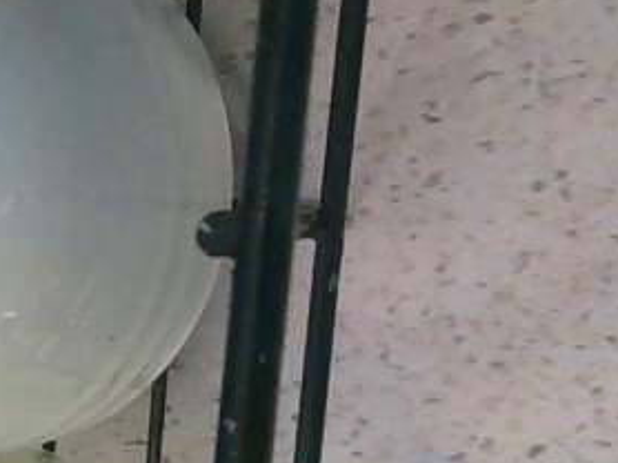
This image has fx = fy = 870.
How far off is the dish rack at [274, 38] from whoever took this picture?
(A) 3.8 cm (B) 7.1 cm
B
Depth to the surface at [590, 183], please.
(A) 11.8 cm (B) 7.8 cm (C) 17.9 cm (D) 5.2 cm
C
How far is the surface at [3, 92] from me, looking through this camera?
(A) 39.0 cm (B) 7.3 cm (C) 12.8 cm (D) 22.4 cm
C
